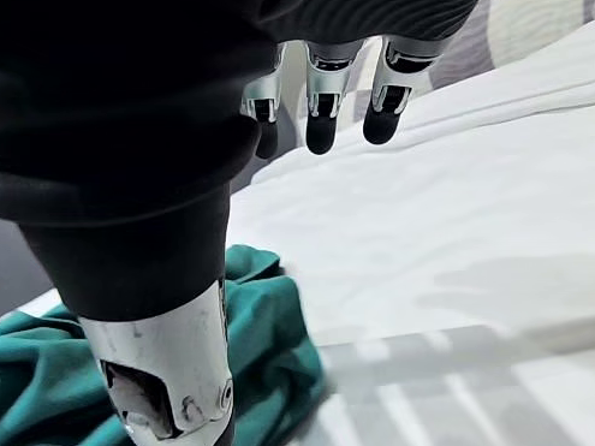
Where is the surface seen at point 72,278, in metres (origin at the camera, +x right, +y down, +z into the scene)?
(-0.040, 0.010, 0.061)

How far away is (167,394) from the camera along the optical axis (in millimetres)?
73

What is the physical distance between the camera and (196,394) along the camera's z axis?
77 millimetres

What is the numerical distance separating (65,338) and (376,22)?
7.49 inches

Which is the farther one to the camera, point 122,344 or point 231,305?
point 231,305

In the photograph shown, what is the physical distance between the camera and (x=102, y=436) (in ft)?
0.443

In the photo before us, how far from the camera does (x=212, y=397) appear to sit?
0.080m

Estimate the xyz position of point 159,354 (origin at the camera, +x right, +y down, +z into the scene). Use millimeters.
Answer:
(-27, 26, 69)

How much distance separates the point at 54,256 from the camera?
0.196ft

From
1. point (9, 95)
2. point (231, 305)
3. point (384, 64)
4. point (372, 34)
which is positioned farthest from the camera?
point (231, 305)

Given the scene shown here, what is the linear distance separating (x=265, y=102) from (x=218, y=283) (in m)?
0.108

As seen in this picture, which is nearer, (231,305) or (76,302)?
(76,302)

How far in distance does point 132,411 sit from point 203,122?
2.44 inches

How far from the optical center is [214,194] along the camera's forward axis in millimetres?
62

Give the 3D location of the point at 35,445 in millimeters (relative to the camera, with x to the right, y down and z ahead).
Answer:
(-101, 86, 132)

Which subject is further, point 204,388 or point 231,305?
point 231,305

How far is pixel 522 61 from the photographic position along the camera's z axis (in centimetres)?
52.5

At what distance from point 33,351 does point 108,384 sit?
4.16 inches

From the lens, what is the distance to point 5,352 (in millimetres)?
146

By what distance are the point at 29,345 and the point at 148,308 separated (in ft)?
0.438

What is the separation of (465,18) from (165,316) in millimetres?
100

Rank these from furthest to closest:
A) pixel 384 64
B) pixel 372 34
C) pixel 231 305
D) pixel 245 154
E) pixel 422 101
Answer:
1. pixel 422 101
2. pixel 231 305
3. pixel 384 64
4. pixel 372 34
5. pixel 245 154

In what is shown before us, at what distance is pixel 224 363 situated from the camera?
0.083 meters
